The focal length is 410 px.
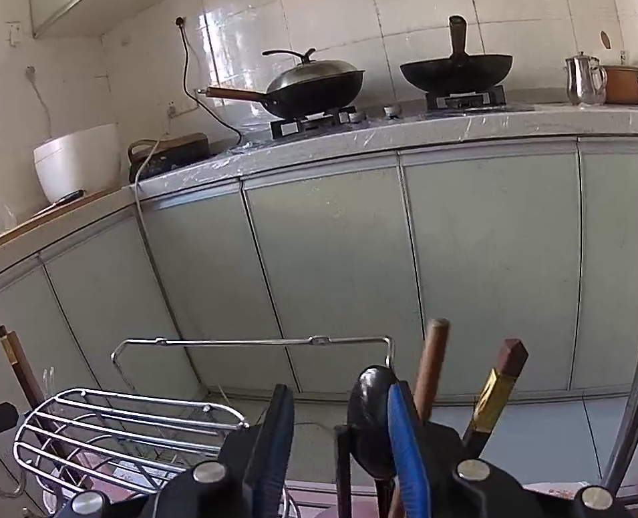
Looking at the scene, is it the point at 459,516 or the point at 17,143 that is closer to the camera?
the point at 459,516

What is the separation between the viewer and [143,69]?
5.145 ft

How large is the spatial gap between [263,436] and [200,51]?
1.703 meters

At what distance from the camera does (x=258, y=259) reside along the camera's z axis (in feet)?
3.527

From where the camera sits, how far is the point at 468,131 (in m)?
0.777

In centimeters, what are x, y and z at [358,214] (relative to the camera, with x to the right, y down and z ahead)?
(9.0, -10.2, 94.0)

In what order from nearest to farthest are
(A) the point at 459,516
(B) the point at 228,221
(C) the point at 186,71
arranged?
(A) the point at 459,516 → (B) the point at 228,221 → (C) the point at 186,71

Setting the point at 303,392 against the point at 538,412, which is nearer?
the point at 538,412

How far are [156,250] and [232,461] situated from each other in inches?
46.90

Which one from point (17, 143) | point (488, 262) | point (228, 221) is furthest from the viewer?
point (17, 143)

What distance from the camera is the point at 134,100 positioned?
1.638 meters

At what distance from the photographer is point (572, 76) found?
35.76 inches

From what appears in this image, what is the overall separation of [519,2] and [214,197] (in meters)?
1.152

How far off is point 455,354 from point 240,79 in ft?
4.056

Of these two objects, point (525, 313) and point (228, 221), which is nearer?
point (525, 313)

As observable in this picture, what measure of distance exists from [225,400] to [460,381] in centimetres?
78.6

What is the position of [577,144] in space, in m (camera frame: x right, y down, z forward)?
(0.529, -0.250, 0.711)

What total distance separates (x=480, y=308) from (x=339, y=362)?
42.3 cm

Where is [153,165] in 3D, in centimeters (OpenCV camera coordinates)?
(-52.5, -30.1, 121.3)

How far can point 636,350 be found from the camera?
32.04 inches

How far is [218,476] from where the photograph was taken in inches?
2.87

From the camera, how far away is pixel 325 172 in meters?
0.925

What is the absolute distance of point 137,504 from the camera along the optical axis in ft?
0.228
